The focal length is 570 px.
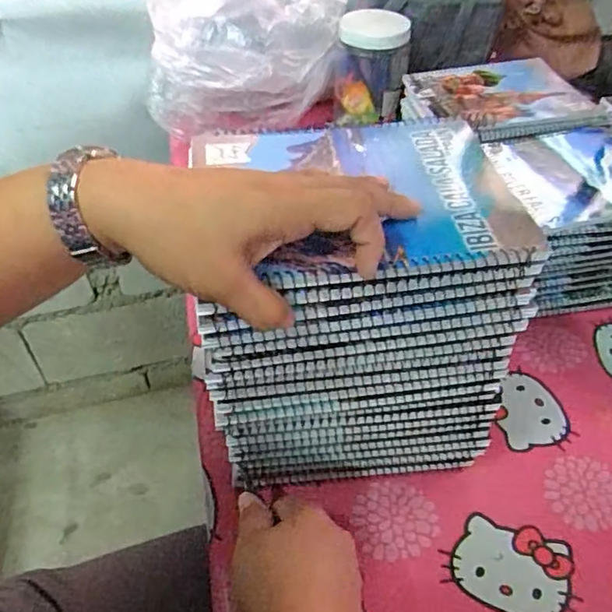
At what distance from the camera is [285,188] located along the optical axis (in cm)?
27.7

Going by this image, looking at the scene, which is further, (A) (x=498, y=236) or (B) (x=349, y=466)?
(B) (x=349, y=466)

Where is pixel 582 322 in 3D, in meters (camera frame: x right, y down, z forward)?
(0.283, 0.017, 0.581)

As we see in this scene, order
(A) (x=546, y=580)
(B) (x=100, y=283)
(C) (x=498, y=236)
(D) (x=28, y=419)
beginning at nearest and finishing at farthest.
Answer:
(C) (x=498, y=236) → (A) (x=546, y=580) → (B) (x=100, y=283) → (D) (x=28, y=419)

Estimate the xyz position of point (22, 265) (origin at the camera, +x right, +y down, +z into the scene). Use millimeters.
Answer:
(-142, -20, 284)

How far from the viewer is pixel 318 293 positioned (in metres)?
0.314

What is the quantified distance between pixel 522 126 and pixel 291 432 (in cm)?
45.6

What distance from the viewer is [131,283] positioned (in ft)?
3.793

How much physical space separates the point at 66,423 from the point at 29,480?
14.1 cm

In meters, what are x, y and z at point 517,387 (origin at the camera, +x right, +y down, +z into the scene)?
(0.198, 0.076, 0.531)

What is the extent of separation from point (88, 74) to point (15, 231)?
0.716m

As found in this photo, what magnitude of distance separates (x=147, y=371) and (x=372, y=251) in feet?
3.667

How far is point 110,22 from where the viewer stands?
858mm

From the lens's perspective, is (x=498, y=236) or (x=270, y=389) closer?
(x=498, y=236)

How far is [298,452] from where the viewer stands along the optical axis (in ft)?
1.400

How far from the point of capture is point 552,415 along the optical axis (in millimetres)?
506

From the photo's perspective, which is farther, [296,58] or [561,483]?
[296,58]

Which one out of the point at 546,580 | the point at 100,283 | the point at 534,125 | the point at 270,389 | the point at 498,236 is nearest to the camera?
the point at 498,236

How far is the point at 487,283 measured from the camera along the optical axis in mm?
332

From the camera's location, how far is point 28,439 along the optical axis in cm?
128.1

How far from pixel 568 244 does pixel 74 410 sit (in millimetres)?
1150

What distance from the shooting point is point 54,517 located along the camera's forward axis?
1182 millimetres

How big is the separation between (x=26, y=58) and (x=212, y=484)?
2.437 ft
